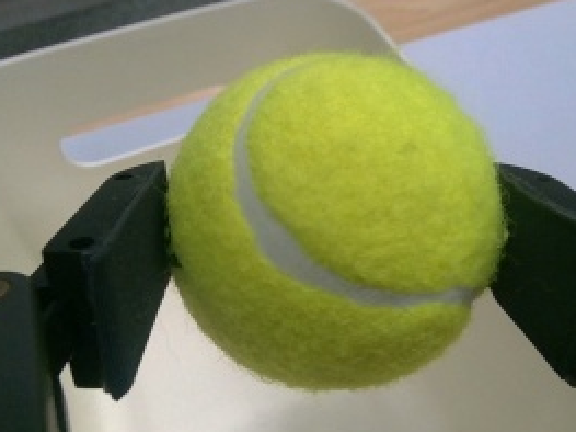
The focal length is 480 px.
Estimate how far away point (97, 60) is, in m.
0.184
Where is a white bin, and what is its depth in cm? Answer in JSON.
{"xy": [478, 430], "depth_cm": 24.0}
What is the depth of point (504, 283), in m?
0.103
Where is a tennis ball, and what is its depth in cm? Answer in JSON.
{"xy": [336, 205], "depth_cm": 8.3}
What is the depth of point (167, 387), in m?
0.257
